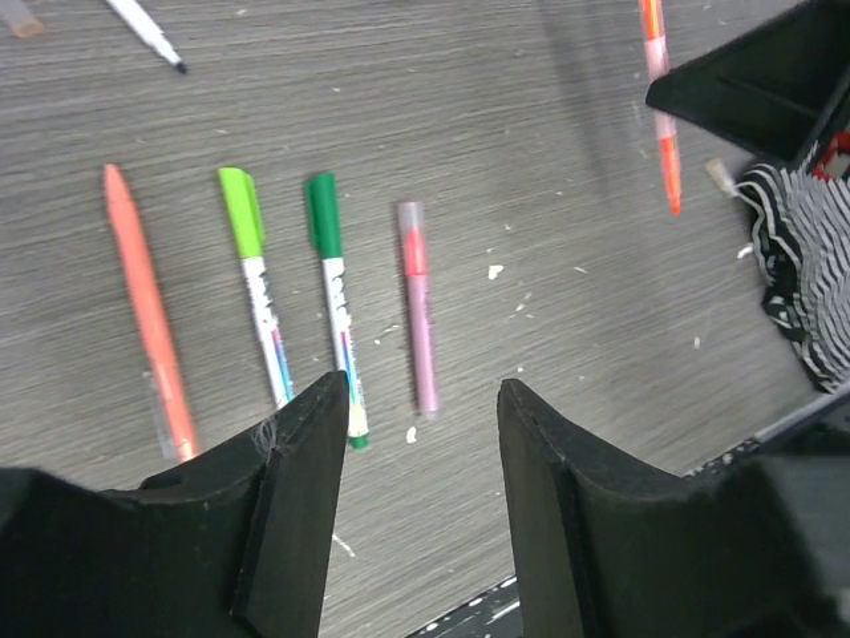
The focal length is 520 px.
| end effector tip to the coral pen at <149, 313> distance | 0.14 m. |
